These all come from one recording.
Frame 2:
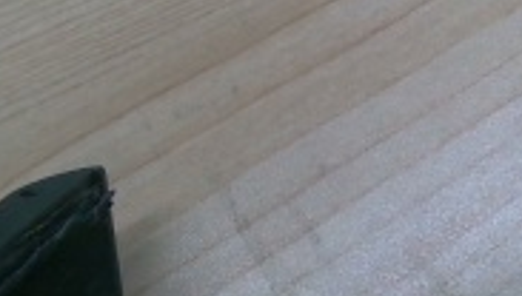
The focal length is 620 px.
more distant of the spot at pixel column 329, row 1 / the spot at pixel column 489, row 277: The spot at pixel column 329, row 1
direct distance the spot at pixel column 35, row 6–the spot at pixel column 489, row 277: 10.3 cm
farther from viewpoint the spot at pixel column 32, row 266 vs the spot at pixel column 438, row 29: The spot at pixel column 438, row 29
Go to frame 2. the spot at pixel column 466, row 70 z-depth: 11.3 cm
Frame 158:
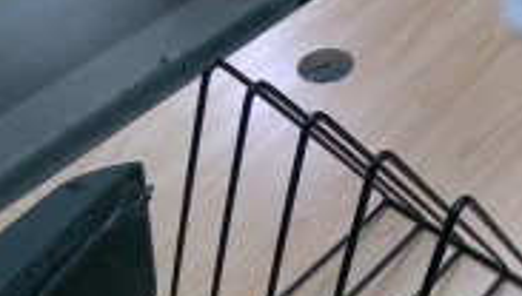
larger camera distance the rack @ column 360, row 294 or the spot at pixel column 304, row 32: The spot at pixel column 304, row 32
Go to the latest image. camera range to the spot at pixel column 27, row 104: 162.6 cm
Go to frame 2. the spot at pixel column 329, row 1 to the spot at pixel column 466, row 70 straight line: 3.1 cm
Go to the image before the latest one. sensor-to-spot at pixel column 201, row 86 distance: 12.0 cm
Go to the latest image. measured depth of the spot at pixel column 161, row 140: 51.0 cm
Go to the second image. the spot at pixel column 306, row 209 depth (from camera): 42.5 cm
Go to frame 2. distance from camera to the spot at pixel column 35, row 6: 13.4 cm
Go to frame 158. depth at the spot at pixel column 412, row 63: 51.6 cm
